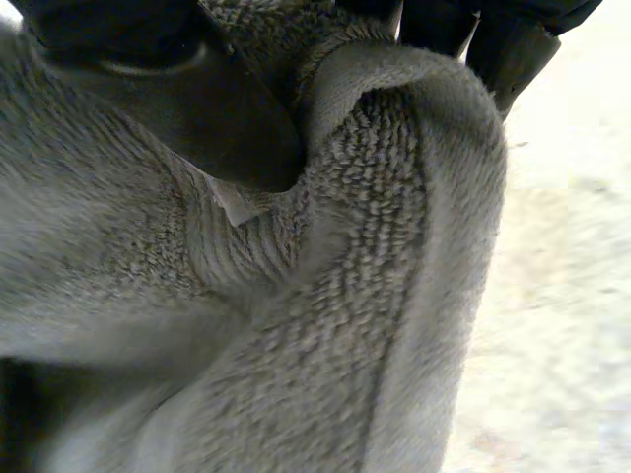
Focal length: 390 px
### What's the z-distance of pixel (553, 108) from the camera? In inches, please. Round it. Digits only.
23

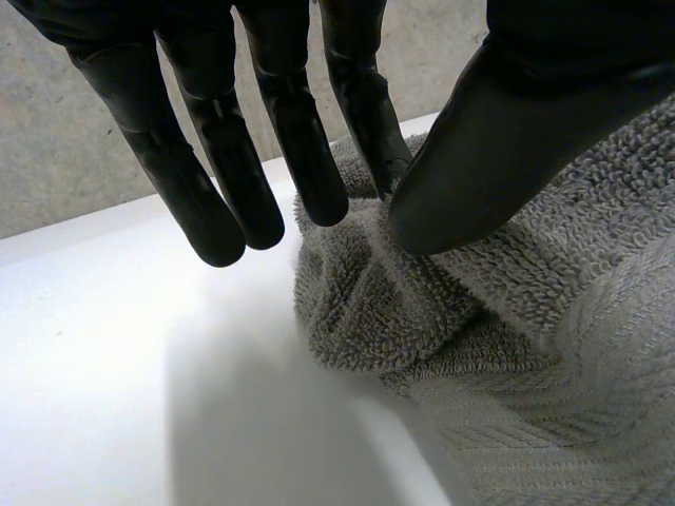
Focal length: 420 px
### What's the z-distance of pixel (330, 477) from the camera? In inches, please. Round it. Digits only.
5

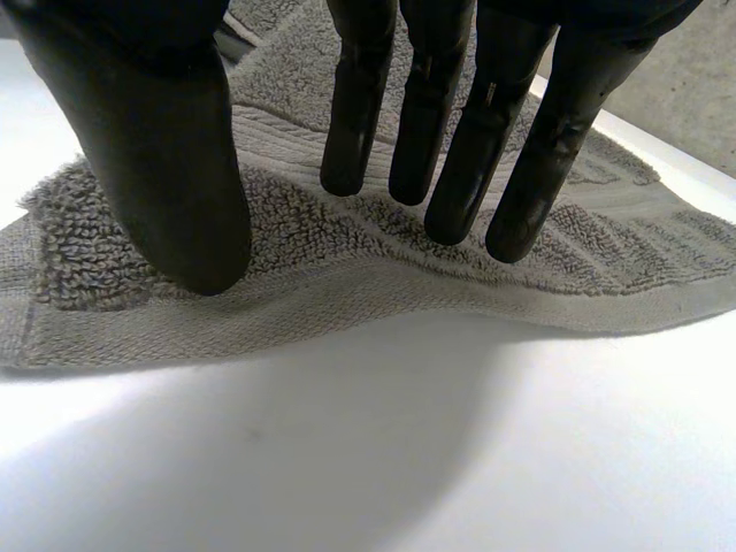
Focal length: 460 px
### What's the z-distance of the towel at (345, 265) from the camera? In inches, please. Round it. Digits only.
5

